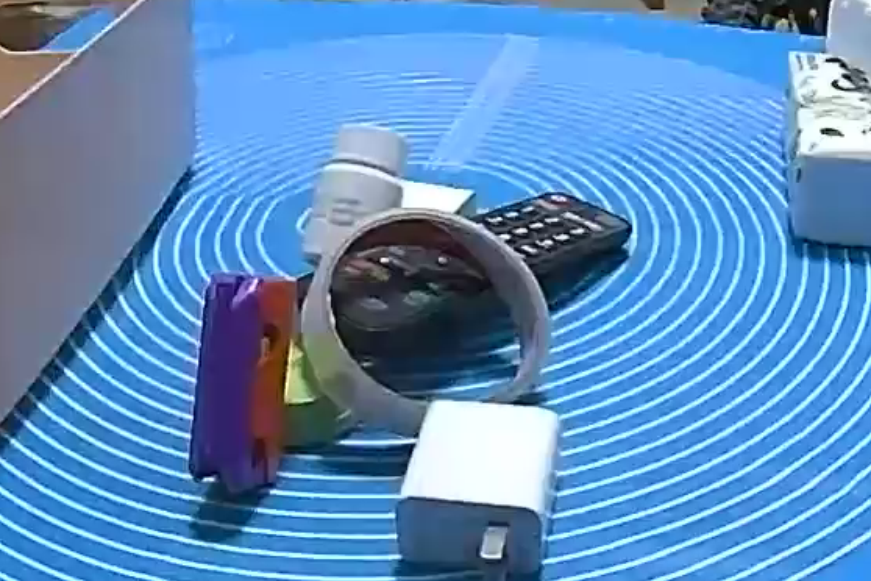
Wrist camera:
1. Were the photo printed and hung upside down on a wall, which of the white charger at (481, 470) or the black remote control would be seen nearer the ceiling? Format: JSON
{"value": "the white charger"}
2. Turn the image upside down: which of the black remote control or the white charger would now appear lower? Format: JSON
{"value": "the black remote control"}
